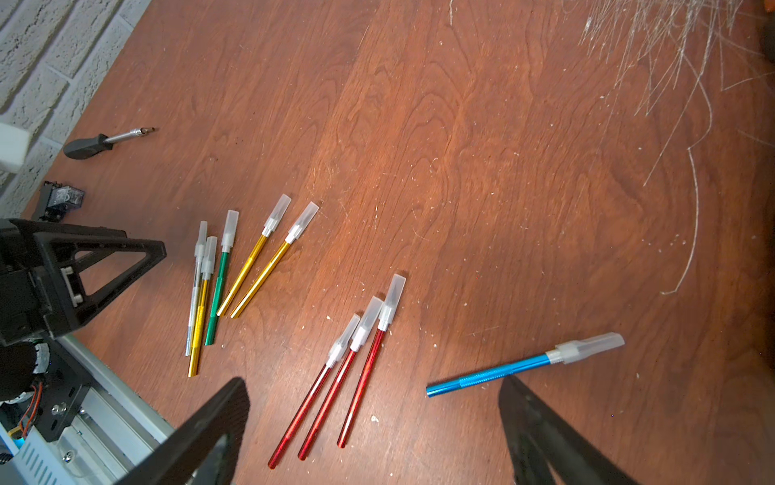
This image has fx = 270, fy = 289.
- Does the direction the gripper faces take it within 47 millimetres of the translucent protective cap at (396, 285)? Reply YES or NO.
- NO
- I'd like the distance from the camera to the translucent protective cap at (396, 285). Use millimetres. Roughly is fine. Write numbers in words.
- two hundred forty-seven millimetres
